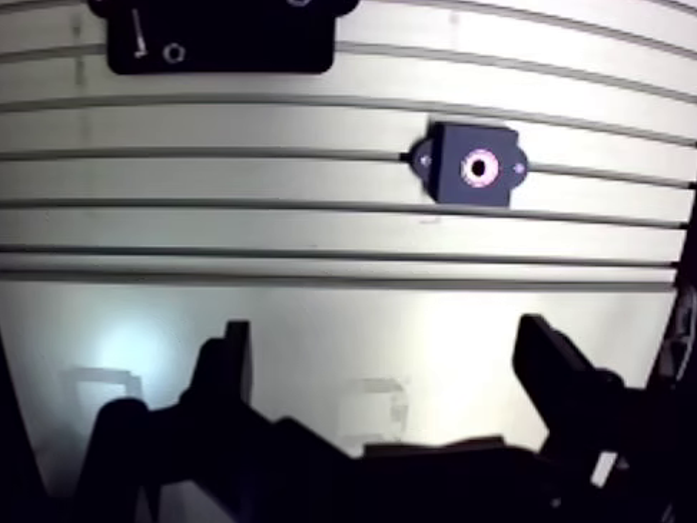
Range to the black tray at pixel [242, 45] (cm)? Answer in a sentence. The estimated depth of the black tray at pixel [242, 45] from the camera is 44.4 cm.
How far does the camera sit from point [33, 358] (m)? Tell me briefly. The range from the camera to point [33, 358] is 0.532 m.
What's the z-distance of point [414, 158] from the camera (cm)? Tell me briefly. The distance from the camera to point [414, 158] is 50.1 cm.
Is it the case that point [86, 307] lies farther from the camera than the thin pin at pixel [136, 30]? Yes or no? Yes.
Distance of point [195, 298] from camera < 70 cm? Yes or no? Yes.
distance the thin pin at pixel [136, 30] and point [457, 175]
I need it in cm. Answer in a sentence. The direct distance between the thin pin at pixel [136, 30] and point [457, 175] works out to 31.6 cm.
